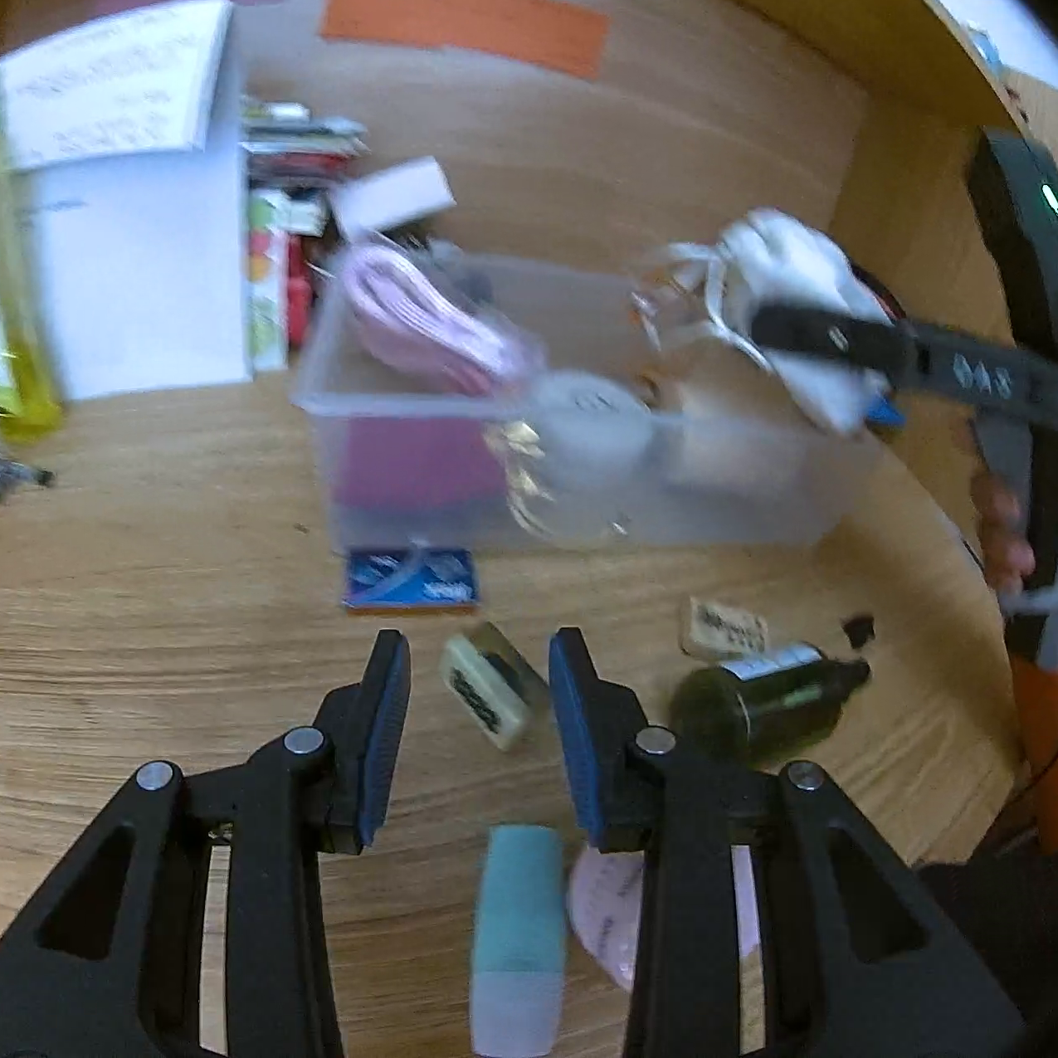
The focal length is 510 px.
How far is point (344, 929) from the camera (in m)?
0.101
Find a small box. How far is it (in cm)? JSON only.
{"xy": [493, 691], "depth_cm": 14.8}
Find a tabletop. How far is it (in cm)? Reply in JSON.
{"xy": [109, 627], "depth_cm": 14.9}
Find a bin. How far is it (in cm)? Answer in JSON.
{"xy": [566, 478], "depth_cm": 18.1}
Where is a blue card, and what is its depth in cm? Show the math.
Position in the image: (410, 577)
Endpoints: (345, 582), (477, 578)
Apparent span = √((477 - 345)² + (582 - 578)²) = 132 px
Actual span ≈ 4.9 cm
Depth = focal length · actual span / apparent span = 510 · 4.9 / 132 = 18.9 cm
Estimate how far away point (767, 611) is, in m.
0.212
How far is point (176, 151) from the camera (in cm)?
16.5
